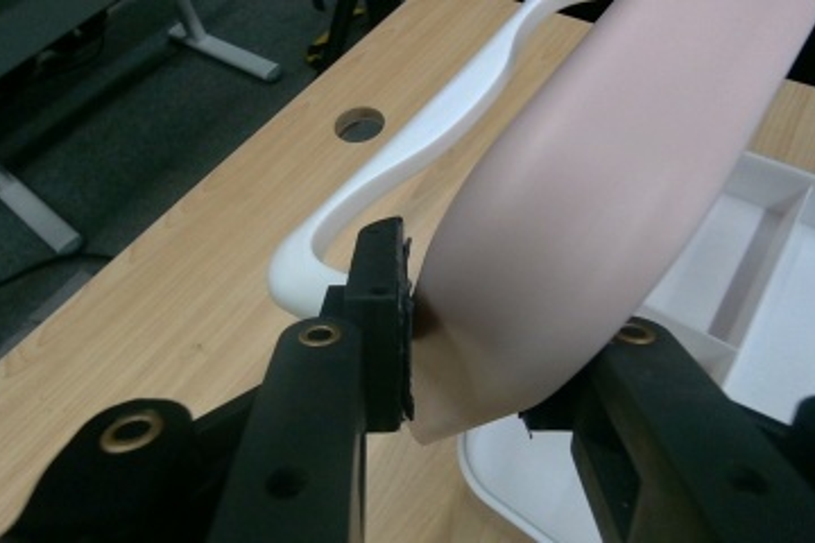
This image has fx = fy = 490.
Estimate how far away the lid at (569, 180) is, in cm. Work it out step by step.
True span ≈ 2.9 cm
Edges: (504, 132), (673, 258)
Span in pixels = √((673 - 504)² + (258 - 132)²) = 211 px
Depth = focal length × true span / span in pixels = 490 × 2.9 / 211 = 6.7 cm
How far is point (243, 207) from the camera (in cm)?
43.9
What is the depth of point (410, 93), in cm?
49.8
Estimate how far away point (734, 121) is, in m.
0.06
